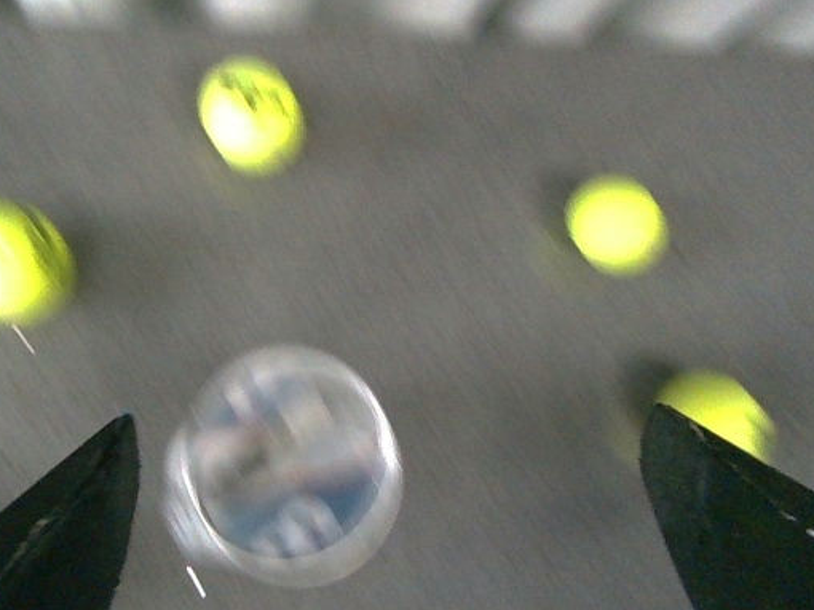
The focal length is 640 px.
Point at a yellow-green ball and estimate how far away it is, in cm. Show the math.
Position in the image: (616, 224)
Edges: (582, 254), (651, 197)
Span in the image = sqrt((651 - 582)**2 + (254 - 197)**2) = 89 px
True span ~ 7.2 cm
Depth = focal length * true span / span in the image = 640 * 7.2 / 89 = 51.8 cm
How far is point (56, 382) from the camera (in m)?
0.408
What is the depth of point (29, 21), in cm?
48.2
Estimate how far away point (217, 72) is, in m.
0.511
